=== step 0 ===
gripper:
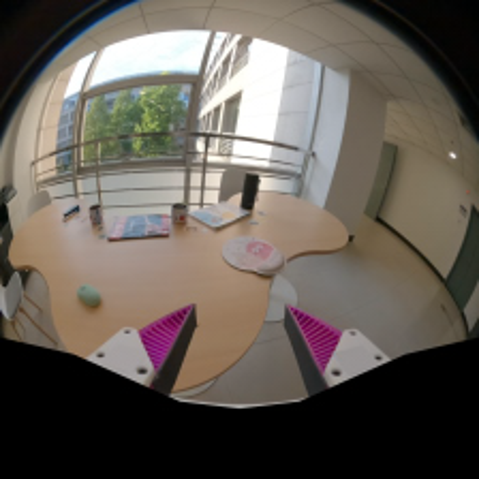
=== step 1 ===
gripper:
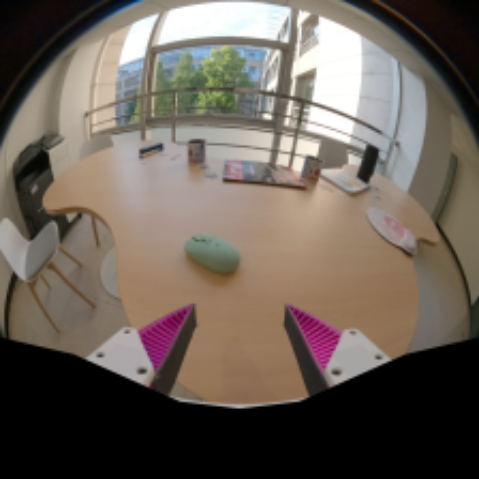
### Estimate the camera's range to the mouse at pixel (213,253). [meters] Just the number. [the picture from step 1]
0.30

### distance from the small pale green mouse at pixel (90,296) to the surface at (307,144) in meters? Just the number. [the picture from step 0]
2.67

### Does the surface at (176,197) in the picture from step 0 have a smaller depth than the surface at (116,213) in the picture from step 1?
no

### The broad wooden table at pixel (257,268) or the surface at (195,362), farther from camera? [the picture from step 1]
broad wooden table at pixel (257,268)

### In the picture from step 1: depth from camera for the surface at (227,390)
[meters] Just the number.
0.17

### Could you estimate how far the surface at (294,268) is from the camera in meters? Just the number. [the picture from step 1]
0.32

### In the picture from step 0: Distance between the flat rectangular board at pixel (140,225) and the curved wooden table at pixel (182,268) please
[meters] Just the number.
0.35

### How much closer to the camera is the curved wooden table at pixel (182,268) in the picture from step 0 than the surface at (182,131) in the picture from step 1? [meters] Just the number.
1.13

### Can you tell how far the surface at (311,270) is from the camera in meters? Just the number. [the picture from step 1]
0.32

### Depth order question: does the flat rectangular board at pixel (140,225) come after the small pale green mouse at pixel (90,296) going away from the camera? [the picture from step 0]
yes

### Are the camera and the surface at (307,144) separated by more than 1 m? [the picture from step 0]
yes

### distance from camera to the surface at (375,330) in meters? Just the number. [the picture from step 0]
1.24

